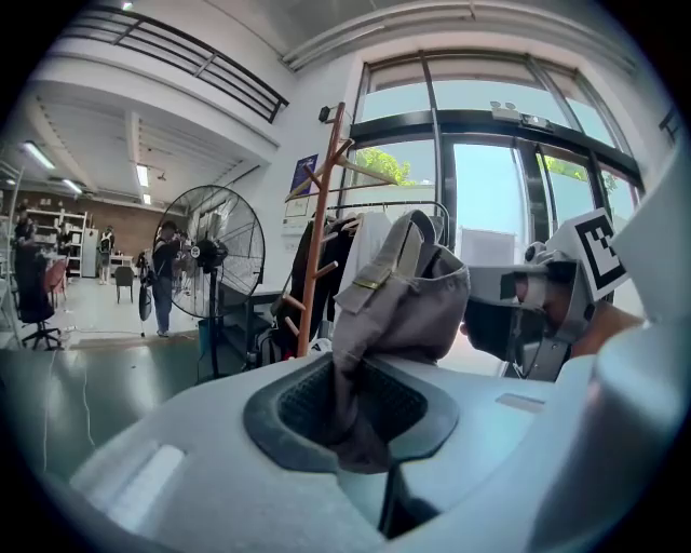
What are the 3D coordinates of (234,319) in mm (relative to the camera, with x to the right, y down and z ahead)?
(-1044, 411, 1343)

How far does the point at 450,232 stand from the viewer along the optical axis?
1102 millimetres

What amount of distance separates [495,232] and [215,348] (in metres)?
2.17

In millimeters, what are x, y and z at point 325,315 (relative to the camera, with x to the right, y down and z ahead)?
(-130, 263, 1043)

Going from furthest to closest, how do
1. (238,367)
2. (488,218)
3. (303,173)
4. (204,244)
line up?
(303,173) > (238,367) > (488,218) > (204,244)

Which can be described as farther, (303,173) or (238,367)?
(303,173)

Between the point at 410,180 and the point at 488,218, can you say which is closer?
the point at 488,218

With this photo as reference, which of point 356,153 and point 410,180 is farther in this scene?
point 356,153

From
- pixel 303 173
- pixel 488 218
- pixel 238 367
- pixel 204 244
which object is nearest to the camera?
pixel 204 244

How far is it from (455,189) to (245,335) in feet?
6.80

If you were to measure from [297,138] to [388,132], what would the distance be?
1.04 meters

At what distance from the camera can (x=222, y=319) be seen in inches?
59.76

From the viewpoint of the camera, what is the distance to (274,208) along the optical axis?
1627mm

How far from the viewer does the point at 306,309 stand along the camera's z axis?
486 millimetres

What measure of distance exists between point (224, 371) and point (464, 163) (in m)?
2.70

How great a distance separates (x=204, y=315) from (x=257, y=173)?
6.878 feet

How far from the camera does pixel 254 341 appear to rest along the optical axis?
3.966ft

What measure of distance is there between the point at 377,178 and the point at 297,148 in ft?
5.61

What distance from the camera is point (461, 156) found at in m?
1.04

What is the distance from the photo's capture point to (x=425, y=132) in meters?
1.14

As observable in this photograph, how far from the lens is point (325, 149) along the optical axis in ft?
4.35

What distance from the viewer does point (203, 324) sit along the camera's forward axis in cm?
129.9

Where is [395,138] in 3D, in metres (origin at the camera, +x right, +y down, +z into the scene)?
(0.504, -1.375, 1.310)
